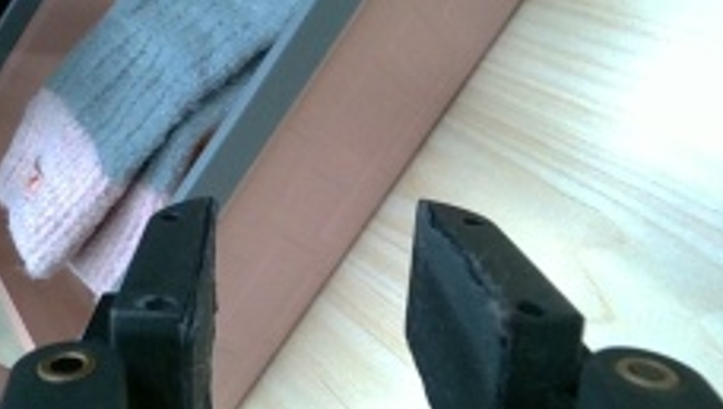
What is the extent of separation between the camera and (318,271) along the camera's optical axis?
0.254 meters

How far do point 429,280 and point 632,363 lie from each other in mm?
32

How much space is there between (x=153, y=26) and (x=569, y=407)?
223mm

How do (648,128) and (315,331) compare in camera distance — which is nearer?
(648,128)

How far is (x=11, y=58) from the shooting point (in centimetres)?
31.3

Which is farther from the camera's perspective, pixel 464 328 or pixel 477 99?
pixel 477 99

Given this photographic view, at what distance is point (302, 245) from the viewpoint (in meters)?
0.239

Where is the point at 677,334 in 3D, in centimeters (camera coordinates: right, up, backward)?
(8.2, -3.5, -19.9)

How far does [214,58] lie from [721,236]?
6.17 inches

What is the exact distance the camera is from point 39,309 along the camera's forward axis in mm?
305

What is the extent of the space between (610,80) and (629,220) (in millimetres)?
48

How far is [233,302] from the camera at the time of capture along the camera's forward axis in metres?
0.227

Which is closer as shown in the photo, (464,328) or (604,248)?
(464,328)

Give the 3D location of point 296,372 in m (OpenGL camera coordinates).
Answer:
(-0.025, -0.063, -0.258)

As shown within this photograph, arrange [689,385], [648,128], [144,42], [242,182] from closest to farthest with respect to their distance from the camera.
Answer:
1. [689,385]
2. [242,182]
3. [648,128]
4. [144,42]

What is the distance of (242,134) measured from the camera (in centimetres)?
19.1

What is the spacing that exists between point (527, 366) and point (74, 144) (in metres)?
0.209

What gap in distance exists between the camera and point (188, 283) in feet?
0.250

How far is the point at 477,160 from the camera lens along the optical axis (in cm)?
24.9

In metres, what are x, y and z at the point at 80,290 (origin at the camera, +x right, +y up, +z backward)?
(-0.142, -0.044, -0.333)

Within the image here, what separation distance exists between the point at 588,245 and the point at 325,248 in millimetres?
86

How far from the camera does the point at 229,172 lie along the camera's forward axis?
0.194 m

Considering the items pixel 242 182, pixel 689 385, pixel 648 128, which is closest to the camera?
pixel 689 385
